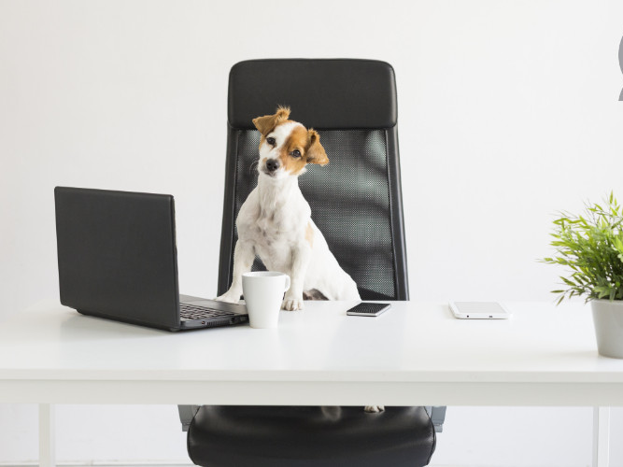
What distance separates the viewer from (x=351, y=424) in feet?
4.40

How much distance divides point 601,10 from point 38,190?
5.89 feet

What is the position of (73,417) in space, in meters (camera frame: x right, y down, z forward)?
(-0.75, 0.58, 2.53)

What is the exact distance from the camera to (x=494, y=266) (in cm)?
247

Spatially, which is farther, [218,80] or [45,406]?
[218,80]

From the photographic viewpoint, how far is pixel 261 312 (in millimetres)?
1246

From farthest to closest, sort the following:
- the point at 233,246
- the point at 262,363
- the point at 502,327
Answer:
the point at 233,246, the point at 502,327, the point at 262,363

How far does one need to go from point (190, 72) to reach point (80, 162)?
1.42ft

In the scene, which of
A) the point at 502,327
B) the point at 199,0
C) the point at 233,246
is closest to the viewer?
the point at 502,327

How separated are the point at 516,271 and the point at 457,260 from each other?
189 mm

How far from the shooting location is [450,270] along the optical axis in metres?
2.48

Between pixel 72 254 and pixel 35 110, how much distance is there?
125 cm

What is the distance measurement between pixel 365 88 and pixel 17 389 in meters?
1.01

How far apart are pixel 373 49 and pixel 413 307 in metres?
1.18

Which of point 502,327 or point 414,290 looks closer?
point 502,327

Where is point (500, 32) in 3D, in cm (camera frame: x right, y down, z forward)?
(57, -61, 240)

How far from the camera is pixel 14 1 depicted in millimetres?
2413

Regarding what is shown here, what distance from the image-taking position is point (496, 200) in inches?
96.6

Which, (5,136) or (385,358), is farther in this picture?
(5,136)

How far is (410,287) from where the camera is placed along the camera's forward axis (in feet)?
8.18

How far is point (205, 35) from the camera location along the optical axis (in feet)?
7.92

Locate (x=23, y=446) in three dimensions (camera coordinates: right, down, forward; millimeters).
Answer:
(-912, 677, 2544)

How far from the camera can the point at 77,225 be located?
1318 mm
